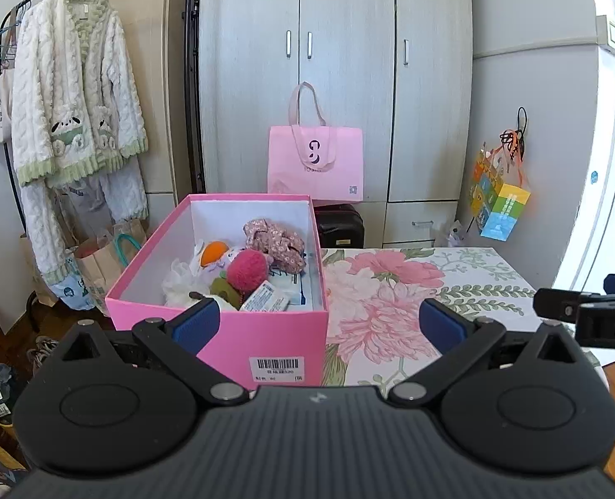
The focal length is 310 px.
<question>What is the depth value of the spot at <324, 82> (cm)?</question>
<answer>98.1 centimetres</answer>
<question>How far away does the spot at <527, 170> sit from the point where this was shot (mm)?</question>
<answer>780 millimetres</answer>
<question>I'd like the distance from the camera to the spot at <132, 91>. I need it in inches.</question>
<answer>35.4 inches</answer>
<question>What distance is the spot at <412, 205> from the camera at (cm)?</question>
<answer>124.7 centimetres</answer>
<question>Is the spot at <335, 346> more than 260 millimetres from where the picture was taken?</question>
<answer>yes</answer>
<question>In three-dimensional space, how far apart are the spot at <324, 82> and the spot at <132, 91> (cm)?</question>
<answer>70.5 centimetres</answer>
